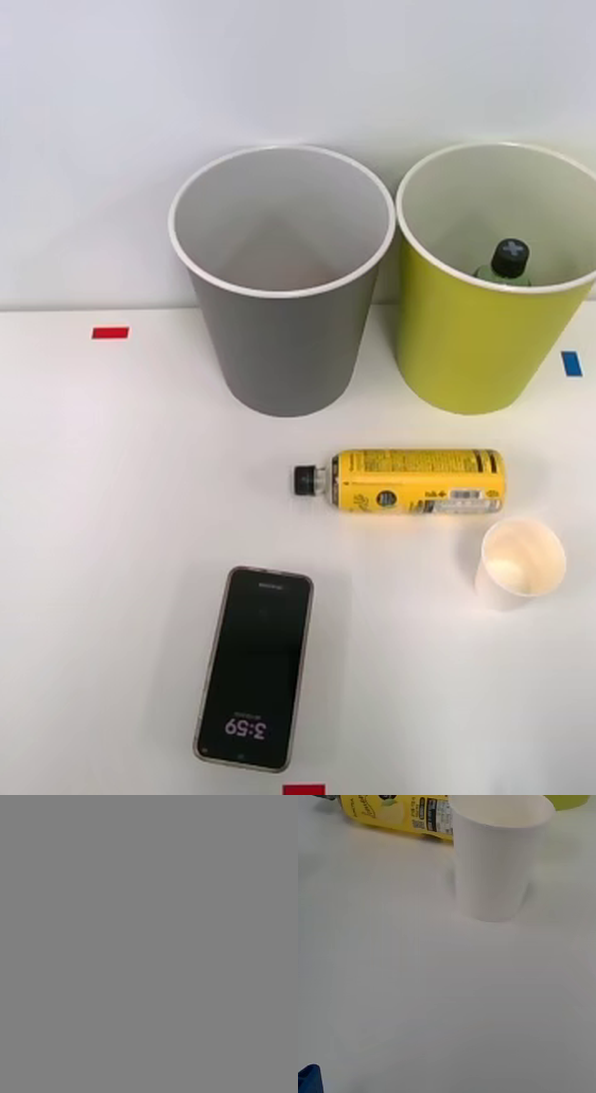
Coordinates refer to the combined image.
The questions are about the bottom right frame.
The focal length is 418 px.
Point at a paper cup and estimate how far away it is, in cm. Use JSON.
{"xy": [499, 850], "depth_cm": 26.8}
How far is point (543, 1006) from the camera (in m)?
0.26
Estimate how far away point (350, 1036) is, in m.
0.23
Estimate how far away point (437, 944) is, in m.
0.29
